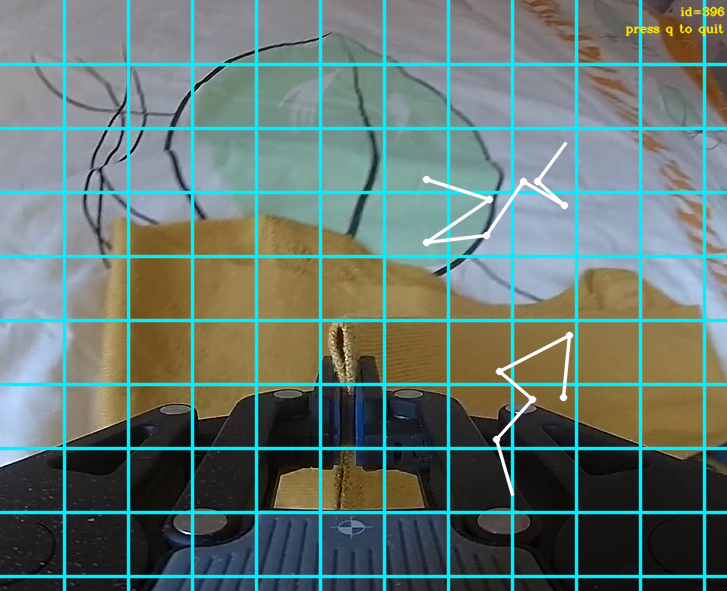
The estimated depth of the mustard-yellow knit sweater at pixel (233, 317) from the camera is twenty-three centimetres.
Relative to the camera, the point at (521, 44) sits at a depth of fifty-seven centimetres.
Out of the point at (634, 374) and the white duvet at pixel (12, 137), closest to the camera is the white duvet at pixel (12, 137).
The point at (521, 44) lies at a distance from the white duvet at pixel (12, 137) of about fifty-seven centimetres.
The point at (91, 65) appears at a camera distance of twenty-nine centimetres.
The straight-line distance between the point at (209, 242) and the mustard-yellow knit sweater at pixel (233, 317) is five centimetres.
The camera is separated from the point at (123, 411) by eighteen centimetres.
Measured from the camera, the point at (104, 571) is five centimetres away.
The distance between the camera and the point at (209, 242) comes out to twenty-five centimetres.
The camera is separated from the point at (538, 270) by thirty-three centimetres.
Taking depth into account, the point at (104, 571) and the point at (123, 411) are fourteen centimetres apart.
